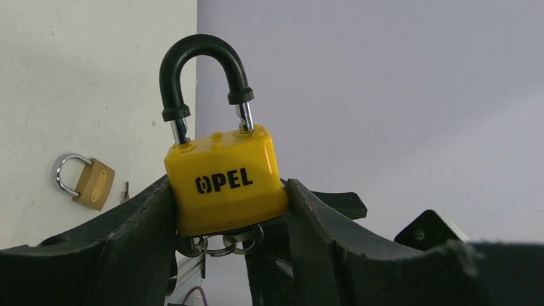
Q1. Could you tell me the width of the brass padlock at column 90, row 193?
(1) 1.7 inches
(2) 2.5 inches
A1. (2) 2.5 inches

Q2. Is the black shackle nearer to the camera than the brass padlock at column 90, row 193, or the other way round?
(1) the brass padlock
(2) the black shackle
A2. (2) the black shackle

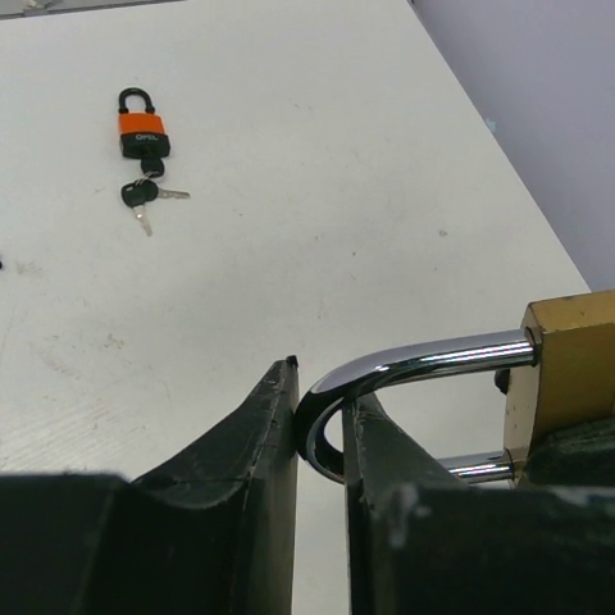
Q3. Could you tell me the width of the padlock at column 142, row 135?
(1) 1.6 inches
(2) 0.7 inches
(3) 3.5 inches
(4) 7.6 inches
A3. (1) 1.6 inches

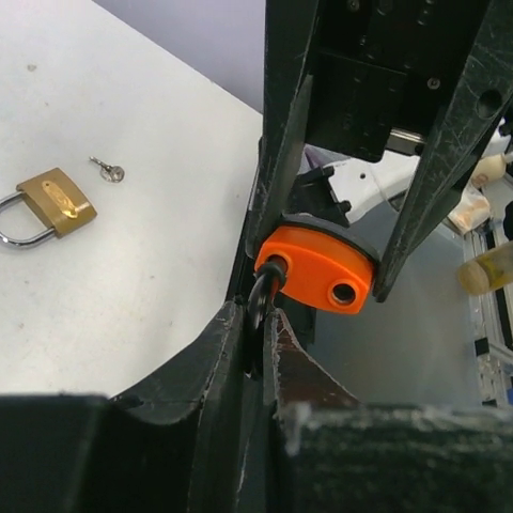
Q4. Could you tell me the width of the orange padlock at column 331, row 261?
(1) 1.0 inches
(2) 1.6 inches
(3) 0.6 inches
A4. (2) 1.6 inches

